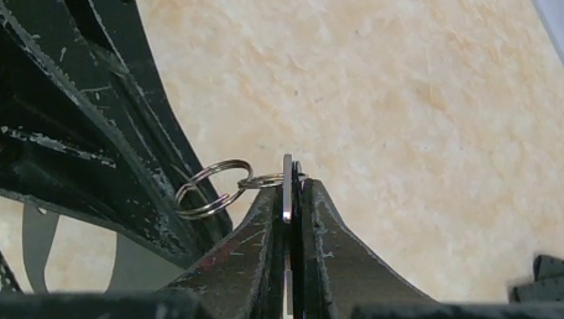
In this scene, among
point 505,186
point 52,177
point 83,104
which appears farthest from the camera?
point 505,186

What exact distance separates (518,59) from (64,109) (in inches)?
26.39

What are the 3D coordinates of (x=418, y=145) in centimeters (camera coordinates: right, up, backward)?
(15.5, 1.7, -60.0)

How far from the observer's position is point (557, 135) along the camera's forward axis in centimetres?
70.3

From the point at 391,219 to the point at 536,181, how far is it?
0.236m

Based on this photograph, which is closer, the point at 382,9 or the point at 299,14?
the point at 299,14

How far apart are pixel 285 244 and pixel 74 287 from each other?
0.380 metres

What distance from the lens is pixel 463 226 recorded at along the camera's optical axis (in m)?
0.612

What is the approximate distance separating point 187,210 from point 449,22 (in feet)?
1.908

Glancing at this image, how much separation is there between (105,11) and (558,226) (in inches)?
26.73

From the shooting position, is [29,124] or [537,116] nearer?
[29,124]

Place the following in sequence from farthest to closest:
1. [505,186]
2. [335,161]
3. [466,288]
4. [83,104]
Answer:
[505,186] > [466,288] > [335,161] > [83,104]

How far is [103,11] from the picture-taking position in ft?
0.493

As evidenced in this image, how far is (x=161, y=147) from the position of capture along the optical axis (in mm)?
152

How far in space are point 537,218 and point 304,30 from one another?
381 mm

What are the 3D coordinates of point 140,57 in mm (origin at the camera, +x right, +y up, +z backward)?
(-41, 30, -155)

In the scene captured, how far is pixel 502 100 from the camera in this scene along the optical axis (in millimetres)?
668

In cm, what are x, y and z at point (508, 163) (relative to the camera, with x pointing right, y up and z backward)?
(28.4, -0.5, -65.6)

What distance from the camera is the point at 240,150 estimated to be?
1.674ft

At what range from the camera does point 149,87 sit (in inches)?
6.08

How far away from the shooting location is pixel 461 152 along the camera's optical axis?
2.054ft

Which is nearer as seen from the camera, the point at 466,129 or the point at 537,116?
the point at 466,129

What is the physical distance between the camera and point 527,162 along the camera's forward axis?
671 mm
